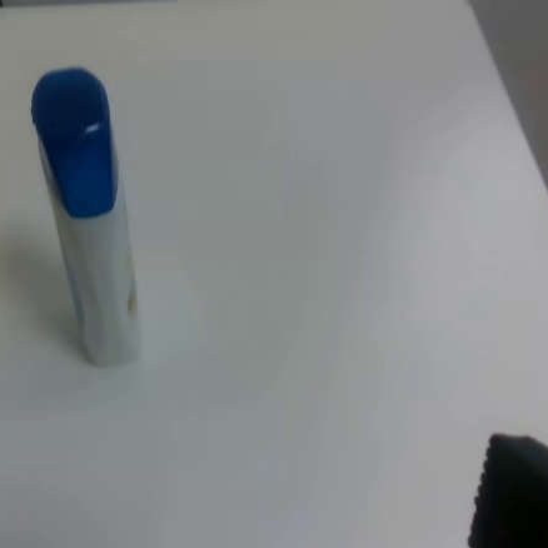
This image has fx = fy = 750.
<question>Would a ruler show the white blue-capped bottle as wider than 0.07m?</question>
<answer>No</answer>
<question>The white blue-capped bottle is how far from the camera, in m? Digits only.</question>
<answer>0.315</answer>
